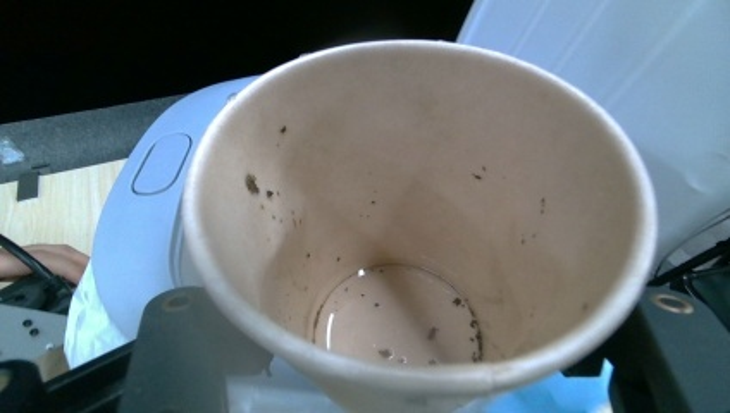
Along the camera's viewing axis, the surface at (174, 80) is 54.8 in out.
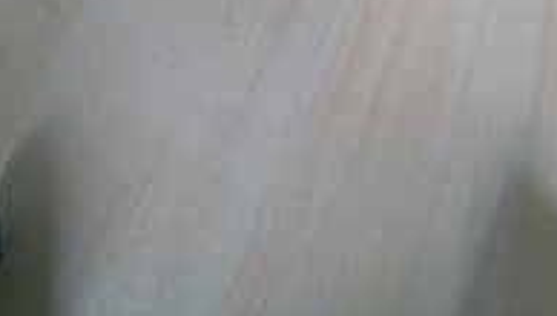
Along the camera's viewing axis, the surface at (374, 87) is 4.3 in out.
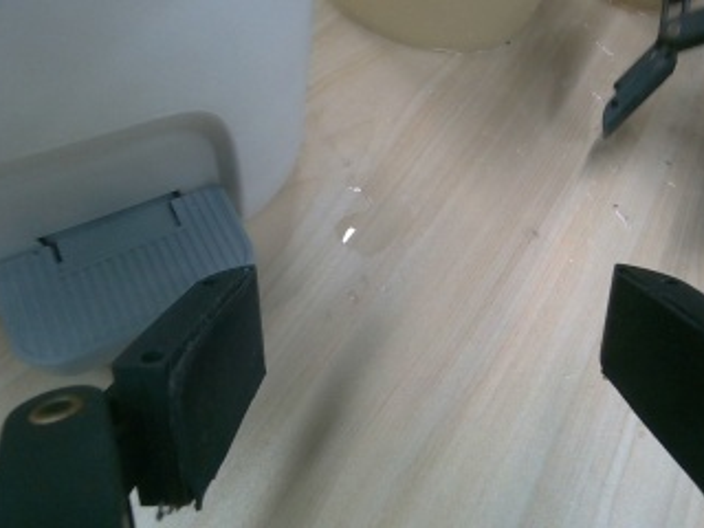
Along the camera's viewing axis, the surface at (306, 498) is 5.8 in out.
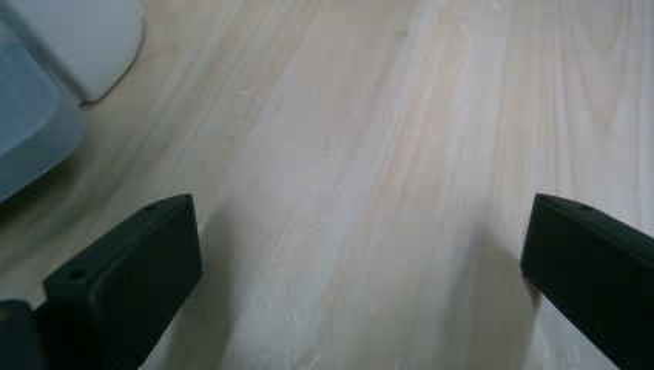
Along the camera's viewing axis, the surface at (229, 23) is 5.6 in out.
